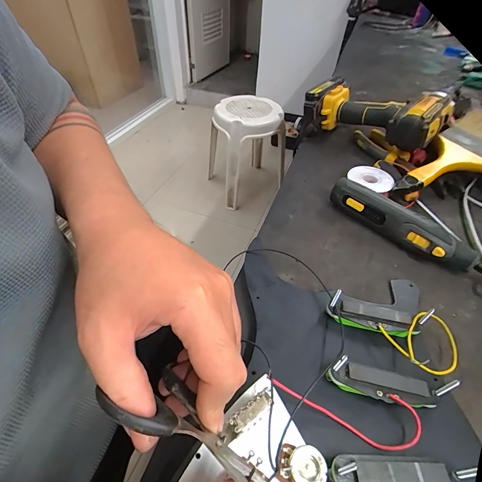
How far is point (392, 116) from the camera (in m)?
0.457
